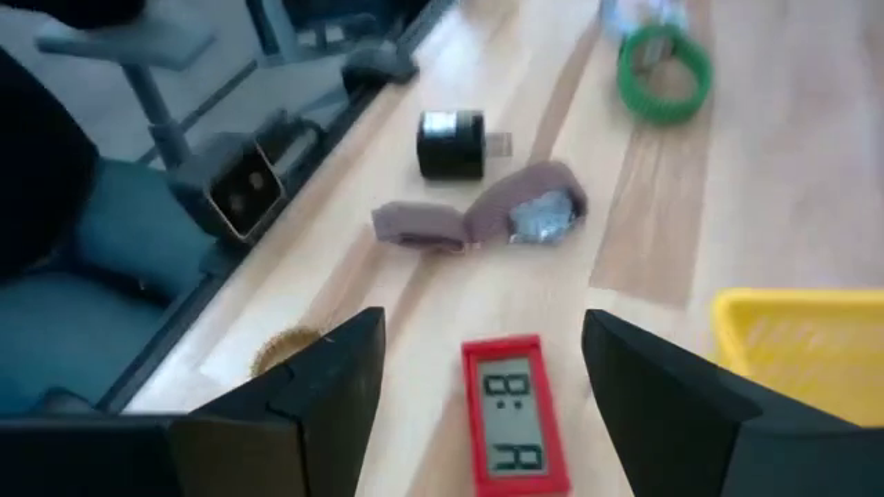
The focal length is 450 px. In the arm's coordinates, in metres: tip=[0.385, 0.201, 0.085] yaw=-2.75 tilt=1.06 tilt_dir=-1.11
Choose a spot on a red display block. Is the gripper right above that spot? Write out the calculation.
Red display block: at (504, 412)
Spot straight below the gripper: (495, 435)
Error right in the picture ≈ 0.005 m
Error up in the picture ≈ 0.009 m
Picture right, in the arm's axes = (cos(yaw), sin(yaw)) = (cos(-2.75), sin(-2.75)) = (-0.924, -0.382)
Picture up, in the arm's axes = (-sin(yaw), cos(yaw)) = (0.382, -0.924)
Move = error right × picture right + error up × picture up = 0.005 × (-0.924, -0.382) + 0.009 × (0.382, -0.924) = (-0.001, -0.010) m
Goal = tip + move = (0.385, 0.201) + (-0.001, -0.010) = (0.384, 0.191) m
Length of the move = √((-0.001)² + (-0.010)²) = 0.010 m
Lined up (within 0.02 m)? 0.010 < 0.02, so yes
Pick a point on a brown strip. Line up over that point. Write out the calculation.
Brown strip: at (475, 218)
Spot straight below the gripper: (495, 435)
Error right in the picture ≈ -0.002 m
Error up in the picture ≈ 0.111 m
Picture right, in the arm's axes = (cos(yaw), sin(yaw)) = (cos(-2.75), sin(-2.75)) = (-0.924, -0.382)
Picture up, in the arm's axes = (-sin(yaw), cos(yaw)) = (0.382, -0.924)
Move = error right × picture right + error up × picture up = -0.002 × (-0.924, -0.382) + 0.111 × (0.382, -0.924) = (0.044, -0.102) m
Goal = tip + move = (0.385, 0.201) + (0.044, -0.102) = (0.429, 0.099) m
Length of the move = √(0.044² + (-0.102)²) = 0.111 m
Lined up before moving (within 0.02 m)? 0.111 ≥ 0.02, so no
